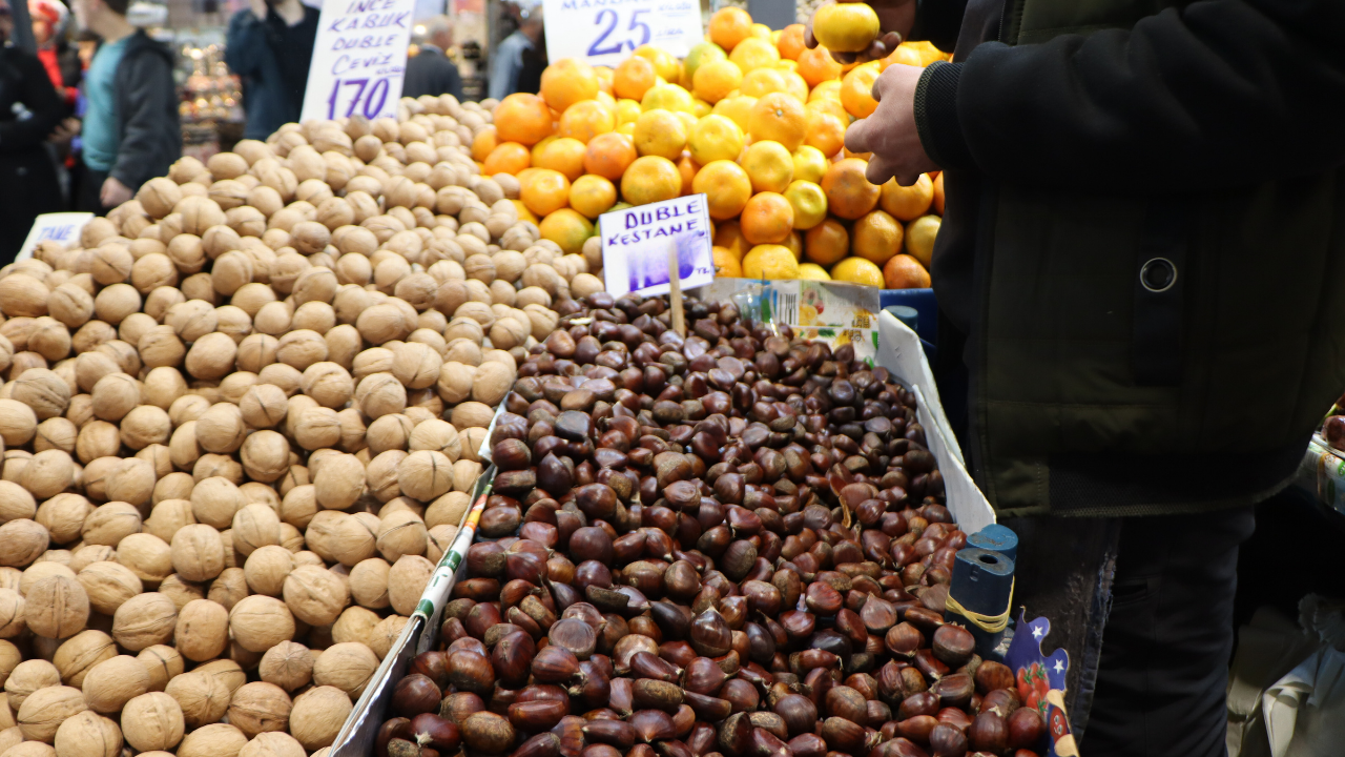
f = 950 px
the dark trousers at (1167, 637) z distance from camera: 1128 millimeters
